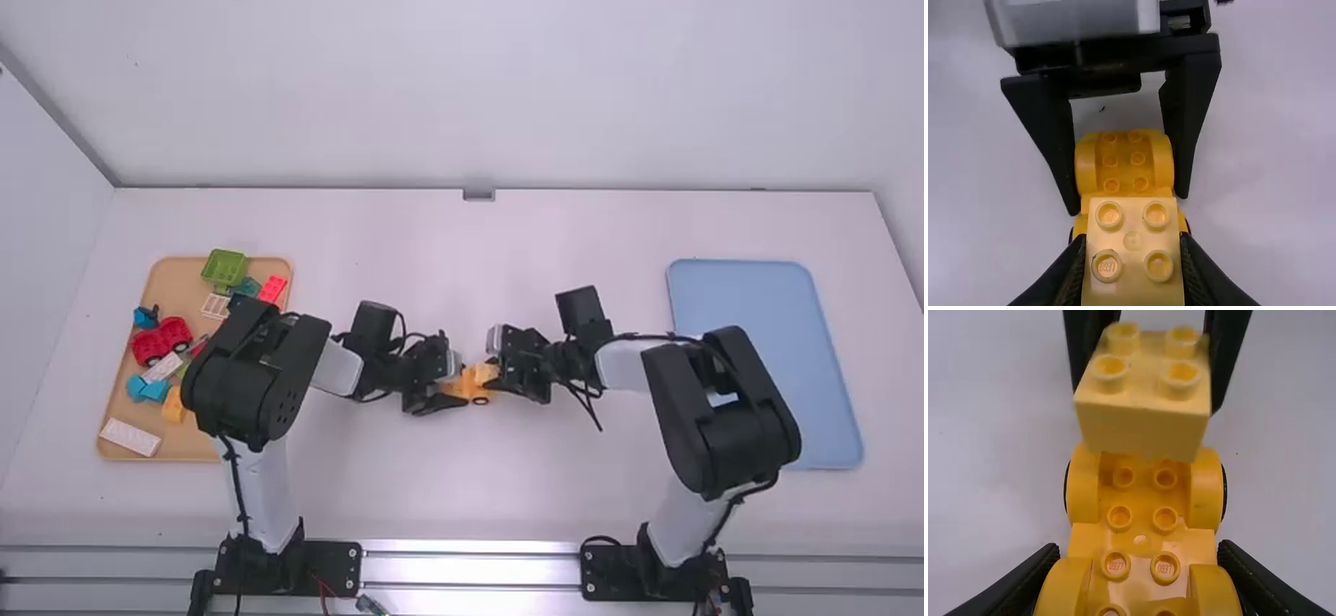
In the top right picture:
measured fingertip distance to the pale yellow block located at (1132, 257) (centimeters) = 1.5
